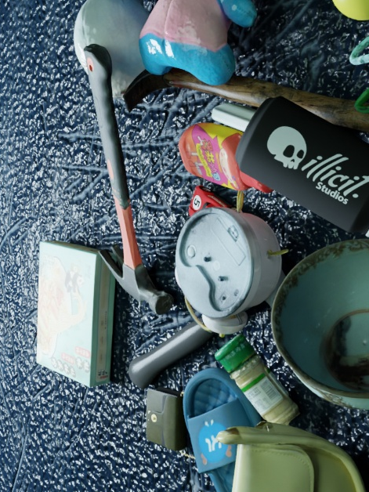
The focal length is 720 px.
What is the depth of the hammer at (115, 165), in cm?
88.4
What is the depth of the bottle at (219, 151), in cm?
80.5
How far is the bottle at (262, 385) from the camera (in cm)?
79.1
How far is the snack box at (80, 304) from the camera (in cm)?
106.5
